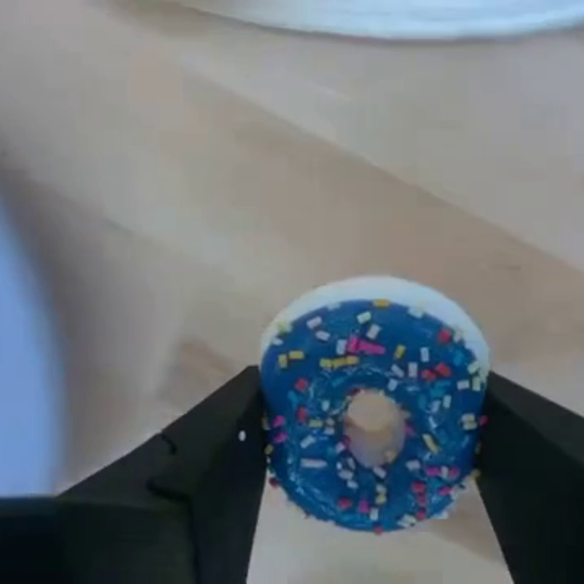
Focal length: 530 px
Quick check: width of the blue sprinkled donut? 1.4 inches.
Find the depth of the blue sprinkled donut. 3.6 inches.
